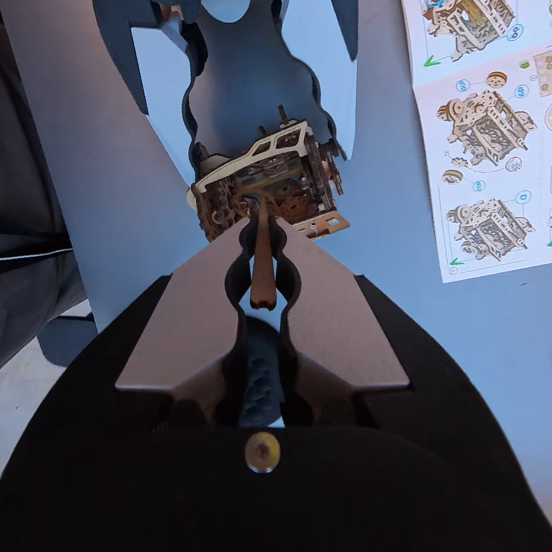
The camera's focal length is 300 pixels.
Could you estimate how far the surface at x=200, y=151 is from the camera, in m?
It's 0.19 m away.
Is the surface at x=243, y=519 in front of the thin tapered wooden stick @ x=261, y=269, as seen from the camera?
yes
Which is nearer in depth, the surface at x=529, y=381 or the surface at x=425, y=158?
Closer: the surface at x=425, y=158
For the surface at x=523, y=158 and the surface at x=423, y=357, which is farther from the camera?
It's the surface at x=523, y=158.
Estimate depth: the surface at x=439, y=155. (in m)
Looks like 0.21 m.
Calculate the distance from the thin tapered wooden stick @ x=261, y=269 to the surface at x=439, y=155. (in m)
Just about 0.18 m.
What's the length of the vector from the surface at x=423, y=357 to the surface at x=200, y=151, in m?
It comes to 0.17 m.
